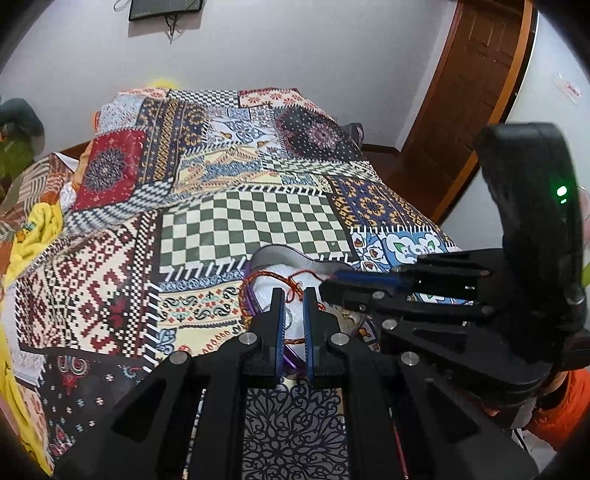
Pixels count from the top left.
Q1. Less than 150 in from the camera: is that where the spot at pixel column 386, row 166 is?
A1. Yep

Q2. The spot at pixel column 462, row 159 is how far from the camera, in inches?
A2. About 50.6 in

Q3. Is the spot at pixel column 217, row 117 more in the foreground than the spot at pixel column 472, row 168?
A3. Yep

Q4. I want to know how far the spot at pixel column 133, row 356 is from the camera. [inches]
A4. About 4.7 in

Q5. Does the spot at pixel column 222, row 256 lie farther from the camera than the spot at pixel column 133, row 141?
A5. Nope

